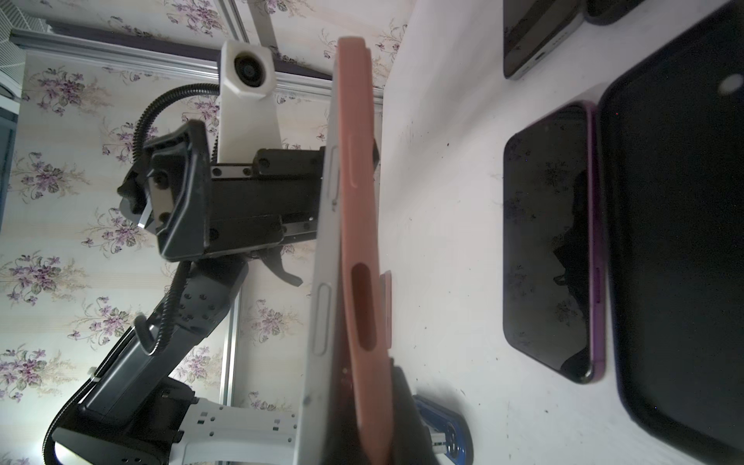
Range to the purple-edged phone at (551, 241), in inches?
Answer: 6.3 inches
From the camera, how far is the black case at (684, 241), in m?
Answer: 0.103 metres
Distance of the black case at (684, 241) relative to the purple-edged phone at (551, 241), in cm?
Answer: 5.9 centimetres
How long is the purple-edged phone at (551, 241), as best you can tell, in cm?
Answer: 14.6 centimetres
